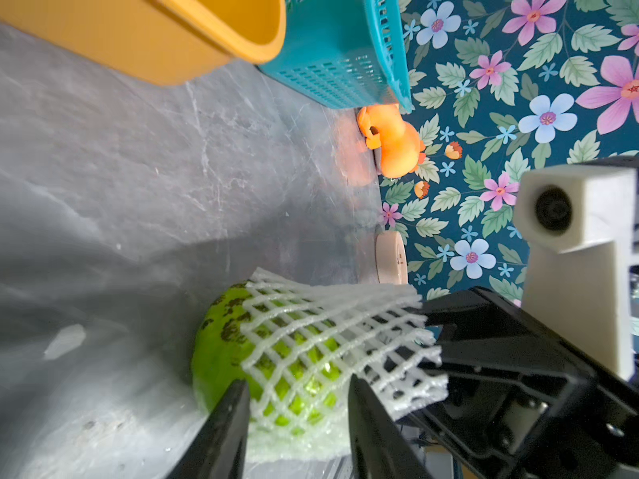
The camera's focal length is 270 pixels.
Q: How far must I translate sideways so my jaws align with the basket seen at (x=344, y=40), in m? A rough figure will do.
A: right by 0.03 m
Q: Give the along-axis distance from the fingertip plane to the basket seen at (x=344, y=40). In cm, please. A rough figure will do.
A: roughly 16 cm
